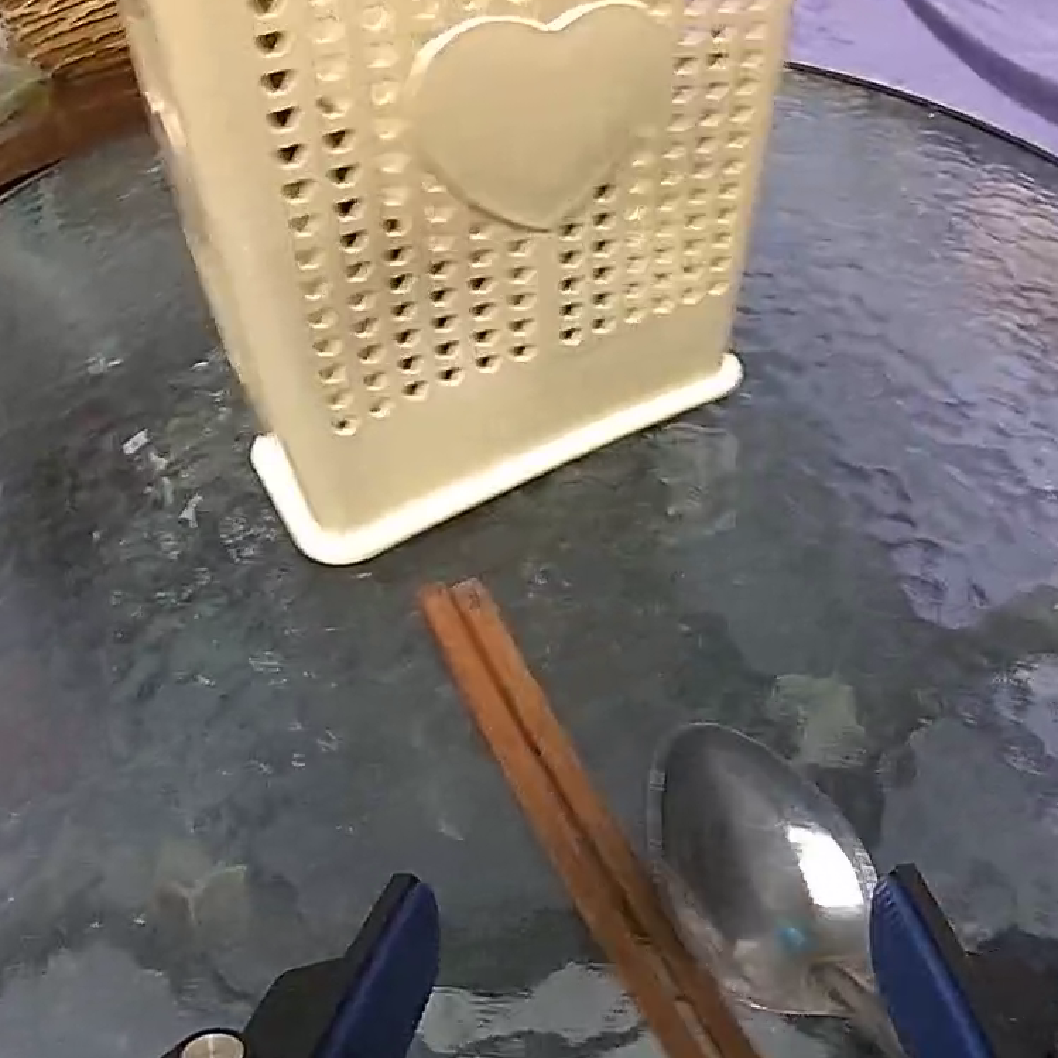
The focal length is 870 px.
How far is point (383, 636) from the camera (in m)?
0.192
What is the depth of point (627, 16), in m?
0.134
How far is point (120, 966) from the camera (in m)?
0.143
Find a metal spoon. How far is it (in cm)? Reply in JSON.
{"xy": [767, 877], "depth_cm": 14.2}
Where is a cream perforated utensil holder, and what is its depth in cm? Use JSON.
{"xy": [461, 99], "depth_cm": 13.0}
